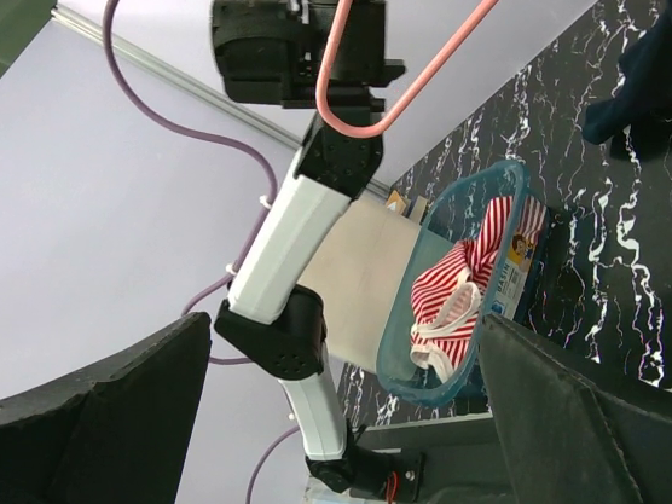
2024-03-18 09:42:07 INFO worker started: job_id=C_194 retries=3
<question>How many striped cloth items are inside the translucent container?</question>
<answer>Just one.</answer>
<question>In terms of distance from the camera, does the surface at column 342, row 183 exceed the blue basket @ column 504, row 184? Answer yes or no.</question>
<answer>No</answer>
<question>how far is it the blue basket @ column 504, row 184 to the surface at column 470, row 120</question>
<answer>432 mm</answer>
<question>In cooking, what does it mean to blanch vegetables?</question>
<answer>It means boiling them briefly and then cooling them quickly in ice water.</answer>
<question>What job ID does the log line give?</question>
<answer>The job ID is C_194.</answer>
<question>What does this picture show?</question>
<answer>A wrist camera view shows dark gripper fingers, a black and white robot arm with cables, and a translucent blue-green bin holding a red and white striped cloth on a dark marbled surface.</answer>
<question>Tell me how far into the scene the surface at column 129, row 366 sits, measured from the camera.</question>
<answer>100 mm</answer>
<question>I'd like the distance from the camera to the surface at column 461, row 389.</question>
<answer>570 mm</answer>
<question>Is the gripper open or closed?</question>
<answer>The gripper is open.</answer>
